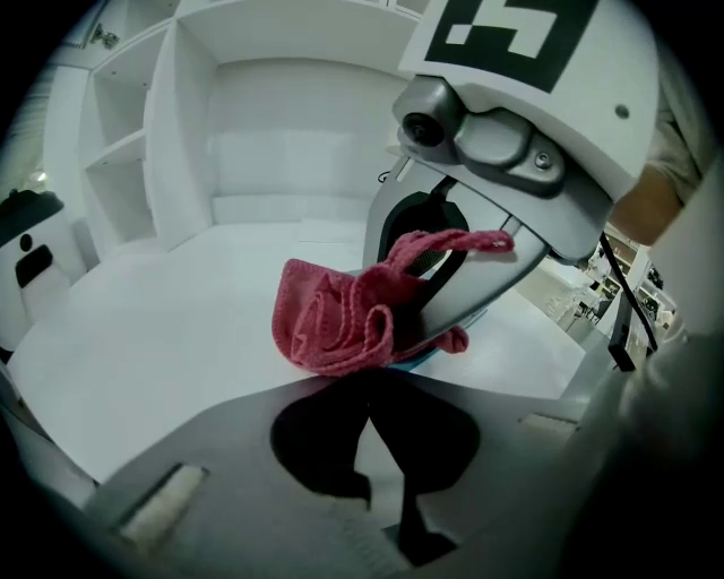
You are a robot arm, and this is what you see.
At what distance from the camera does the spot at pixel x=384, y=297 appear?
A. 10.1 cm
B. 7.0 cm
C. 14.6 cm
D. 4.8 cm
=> A
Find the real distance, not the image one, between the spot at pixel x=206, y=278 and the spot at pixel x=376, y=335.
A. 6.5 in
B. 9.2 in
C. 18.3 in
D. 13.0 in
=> B
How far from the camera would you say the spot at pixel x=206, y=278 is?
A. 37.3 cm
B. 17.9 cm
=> B
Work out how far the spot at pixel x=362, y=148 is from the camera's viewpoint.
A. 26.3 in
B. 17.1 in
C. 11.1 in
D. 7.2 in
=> B
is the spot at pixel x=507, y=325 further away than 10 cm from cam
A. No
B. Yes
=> B
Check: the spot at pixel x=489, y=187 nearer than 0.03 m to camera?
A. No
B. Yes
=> A
